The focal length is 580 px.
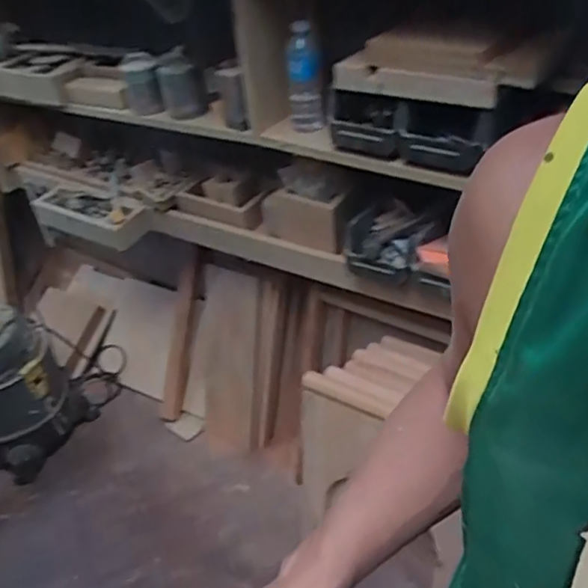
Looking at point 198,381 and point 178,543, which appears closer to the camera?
point 178,543

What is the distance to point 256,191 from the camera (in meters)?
1.281

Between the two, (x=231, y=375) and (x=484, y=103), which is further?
(x=231, y=375)

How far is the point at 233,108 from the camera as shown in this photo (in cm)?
105.4

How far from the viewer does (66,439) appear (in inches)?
70.31

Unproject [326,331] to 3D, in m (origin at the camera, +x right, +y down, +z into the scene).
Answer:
(0.079, 0.092, 1.421)

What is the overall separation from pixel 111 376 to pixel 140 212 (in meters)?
0.750

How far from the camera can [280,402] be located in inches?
66.96

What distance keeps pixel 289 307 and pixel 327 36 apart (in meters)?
0.696

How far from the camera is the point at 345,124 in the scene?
94.9cm

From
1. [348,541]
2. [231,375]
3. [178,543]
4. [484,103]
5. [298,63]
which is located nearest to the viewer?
[348,541]

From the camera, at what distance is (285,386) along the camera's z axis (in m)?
1.677

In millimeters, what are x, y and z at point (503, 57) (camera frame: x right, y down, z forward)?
(283, -319, 790)

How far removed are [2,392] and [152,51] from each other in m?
1.036

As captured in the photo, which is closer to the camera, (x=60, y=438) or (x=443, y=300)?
(x=443, y=300)

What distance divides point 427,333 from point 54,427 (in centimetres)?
115.0

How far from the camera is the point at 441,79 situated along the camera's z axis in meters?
0.813

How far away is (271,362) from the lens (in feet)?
5.412

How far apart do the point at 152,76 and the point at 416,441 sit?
99.9 cm

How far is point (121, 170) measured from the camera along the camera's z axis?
1497 mm

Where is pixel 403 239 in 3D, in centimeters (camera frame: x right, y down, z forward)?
(20.0, -9.9, 106.5)

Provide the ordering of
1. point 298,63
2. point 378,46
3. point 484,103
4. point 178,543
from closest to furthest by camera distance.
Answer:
point 484,103 < point 378,46 < point 298,63 < point 178,543

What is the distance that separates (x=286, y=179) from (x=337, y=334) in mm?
422
